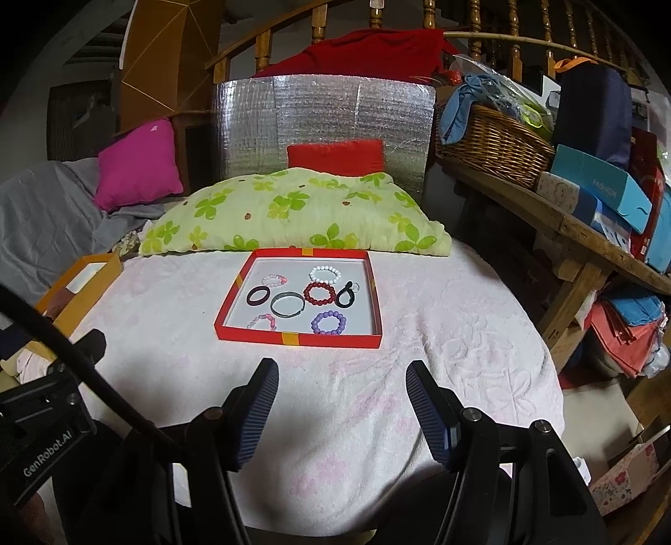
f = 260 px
> For the log: distance between the spot at pixel (201, 162) and the silver foil panel seen at (322, 121) in inches?
~24 inches.
> Need the closer of the silver foil panel seen at (322, 121) and the spot at pixel (362, 507) to the camera.
The spot at pixel (362, 507).
> is the camera less than 24 inches away from the spot at pixel (433, 469)
Yes or no?
Yes.
> The spot at pixel (161, 297) is how far from the spot at pixel (362, 507) in inches?
~21 inches.
> Of the spot at pixel (201, 162) and the spot at pixel (161, 297), which is a longer way from the camera?
The spot at pixel (201, 162).
> Depth to the spot at pixel (301, 101), please. I need it in inches.
~34 inches.
> How far back from the lens is the spot at pixel (513, 166) in inches?
~23 inches.
